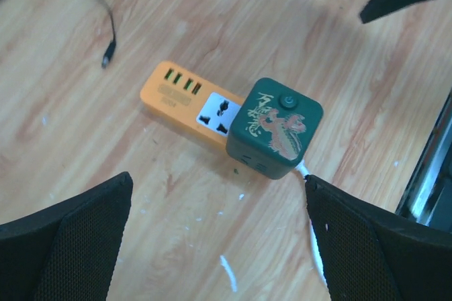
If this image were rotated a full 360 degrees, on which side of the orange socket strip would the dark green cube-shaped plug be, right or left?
right
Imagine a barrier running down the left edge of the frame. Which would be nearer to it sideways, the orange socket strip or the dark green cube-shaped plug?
the orange socket strip
